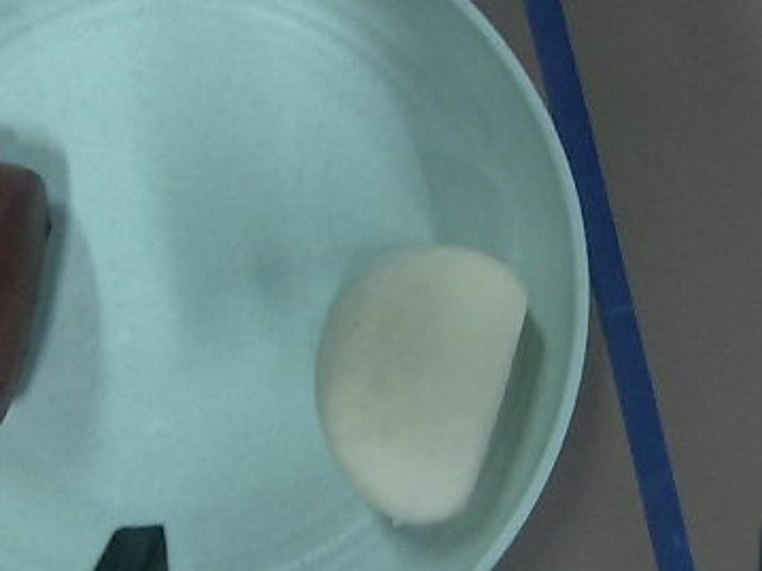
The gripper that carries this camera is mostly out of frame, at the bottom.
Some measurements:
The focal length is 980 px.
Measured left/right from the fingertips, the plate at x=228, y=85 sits 5.2 centimeters left.
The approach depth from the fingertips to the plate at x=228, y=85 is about 9.9 centimeters.
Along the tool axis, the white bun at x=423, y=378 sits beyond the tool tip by 5.9 centimeters.
